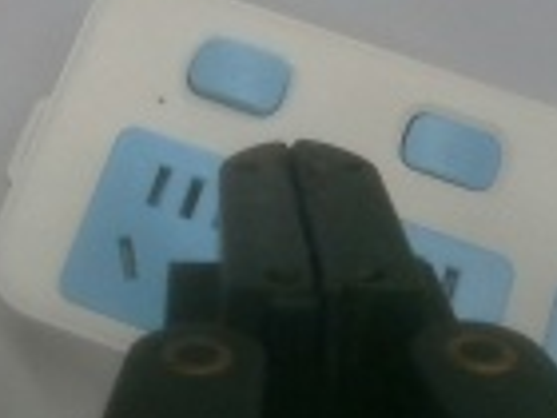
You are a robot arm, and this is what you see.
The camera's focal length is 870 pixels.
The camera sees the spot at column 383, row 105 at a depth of 16.5 cm.
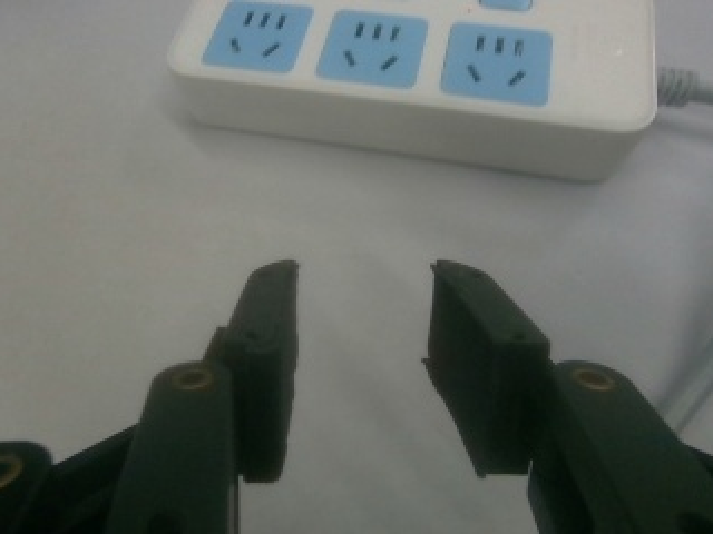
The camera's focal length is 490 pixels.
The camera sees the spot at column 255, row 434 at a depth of 7.3 cm.
